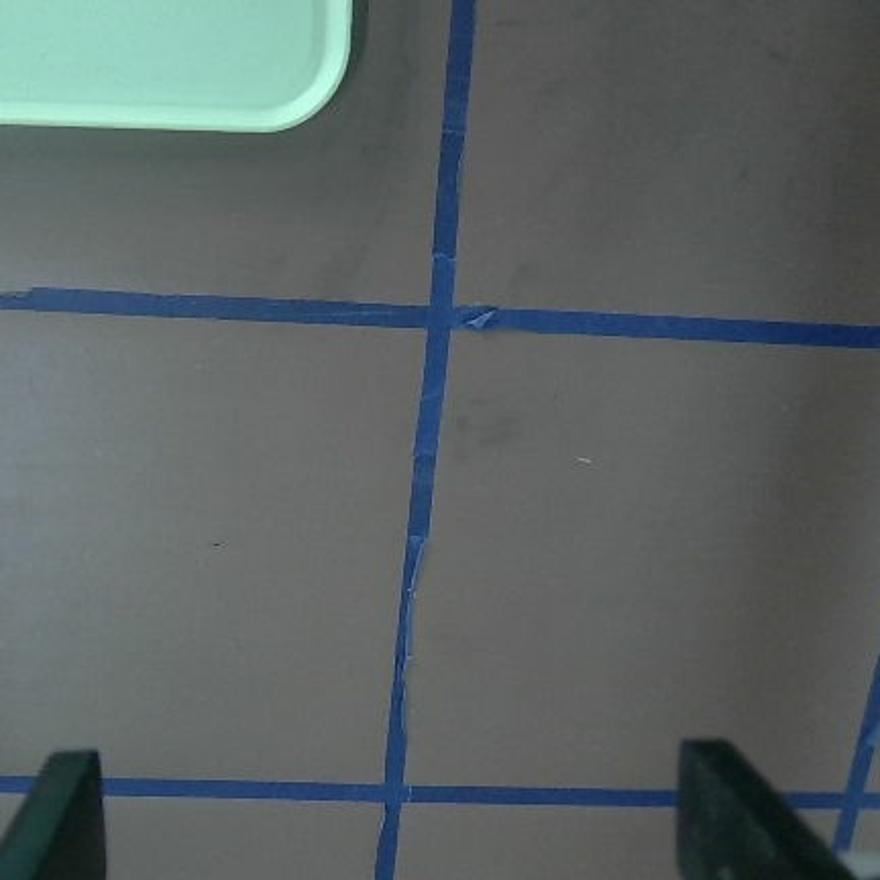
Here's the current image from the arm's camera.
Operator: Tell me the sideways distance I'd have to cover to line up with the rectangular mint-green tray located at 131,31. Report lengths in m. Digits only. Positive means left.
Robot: 0.085
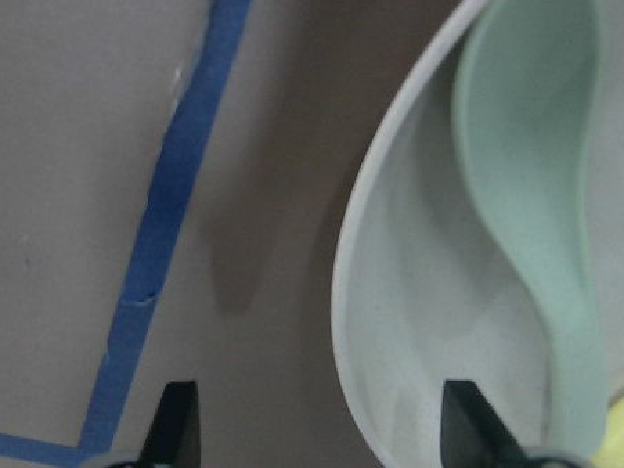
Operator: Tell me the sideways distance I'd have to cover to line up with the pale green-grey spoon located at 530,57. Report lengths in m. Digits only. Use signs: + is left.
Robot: -0.043
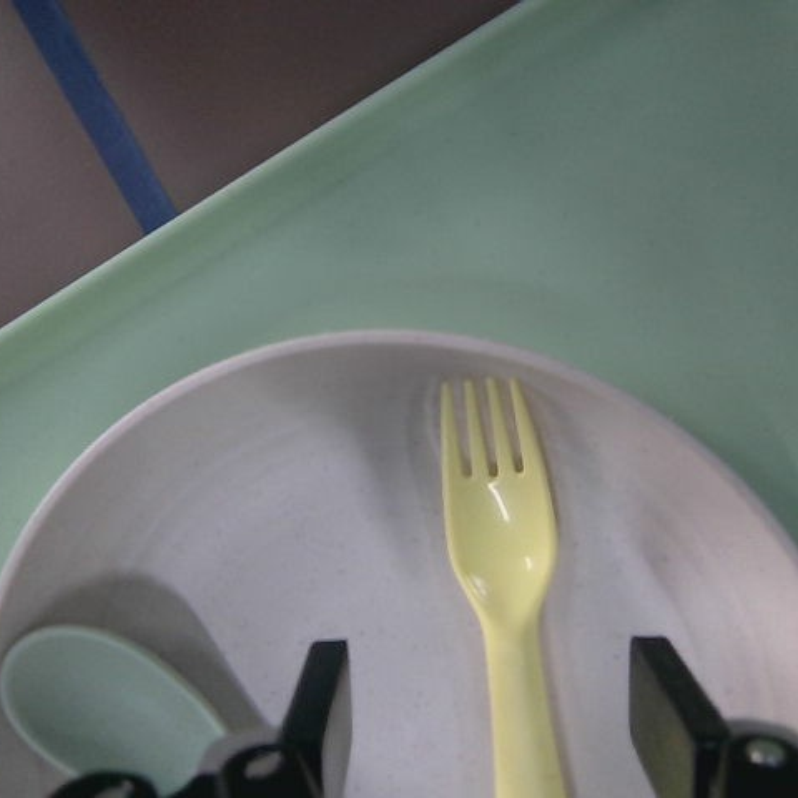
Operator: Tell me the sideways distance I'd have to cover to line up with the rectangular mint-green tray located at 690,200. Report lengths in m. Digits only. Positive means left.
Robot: -0.048
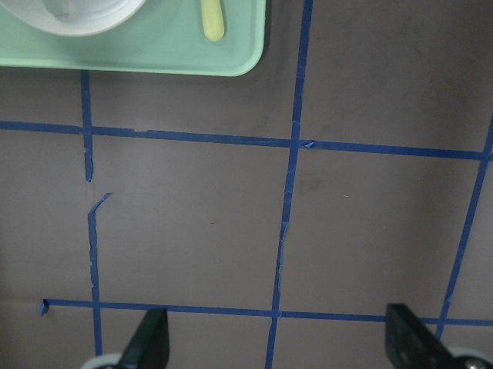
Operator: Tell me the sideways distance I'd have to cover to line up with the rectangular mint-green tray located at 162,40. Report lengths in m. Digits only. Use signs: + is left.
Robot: 0.107
